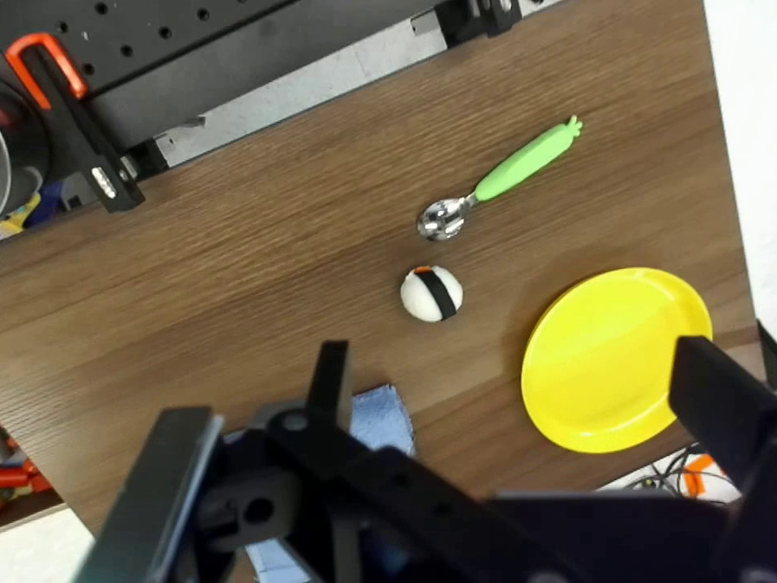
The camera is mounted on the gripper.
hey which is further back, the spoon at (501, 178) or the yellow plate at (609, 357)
Farther: the yellow plate
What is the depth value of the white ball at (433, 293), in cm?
About 45.3 centimetres from the camera.
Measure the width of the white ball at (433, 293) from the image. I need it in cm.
4.9 centimetres, roughly.
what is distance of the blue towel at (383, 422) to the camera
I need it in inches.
That's 19.3 inches.
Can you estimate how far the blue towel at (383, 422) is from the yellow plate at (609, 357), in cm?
Roughly 21.5 centimetres in a straight line.
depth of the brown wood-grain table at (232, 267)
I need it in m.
It's roughly 0.451 metres from the lens.
